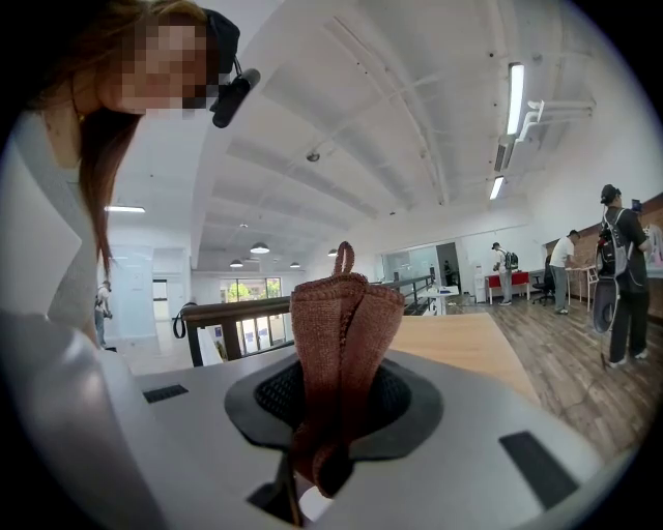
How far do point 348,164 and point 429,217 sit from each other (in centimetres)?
437.5

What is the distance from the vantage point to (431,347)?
2.038 ft

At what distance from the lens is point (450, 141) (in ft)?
7.59

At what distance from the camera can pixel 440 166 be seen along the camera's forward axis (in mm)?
3136

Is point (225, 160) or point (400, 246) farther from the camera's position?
point (400, 246)

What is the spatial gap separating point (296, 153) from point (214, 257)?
6.99 meters

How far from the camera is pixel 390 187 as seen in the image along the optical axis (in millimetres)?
4468

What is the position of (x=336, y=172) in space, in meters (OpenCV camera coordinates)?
(0.007, -2.566, 3.798)

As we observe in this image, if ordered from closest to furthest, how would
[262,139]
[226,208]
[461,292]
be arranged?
[262,139], [226,208], [461,292]

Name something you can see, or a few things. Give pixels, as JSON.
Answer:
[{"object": "cloth", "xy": [337, 352]}]

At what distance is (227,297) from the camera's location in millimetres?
7427

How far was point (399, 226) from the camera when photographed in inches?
263.14

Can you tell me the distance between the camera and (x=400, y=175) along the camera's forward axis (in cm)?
382.2

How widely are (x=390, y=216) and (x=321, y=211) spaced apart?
3220 millimetres

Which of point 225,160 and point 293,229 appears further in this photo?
point 293,229

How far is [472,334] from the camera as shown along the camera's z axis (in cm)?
61.1

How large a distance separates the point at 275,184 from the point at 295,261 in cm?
596.3

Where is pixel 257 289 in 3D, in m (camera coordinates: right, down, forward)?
(-4.586, 1.244, 8.536)
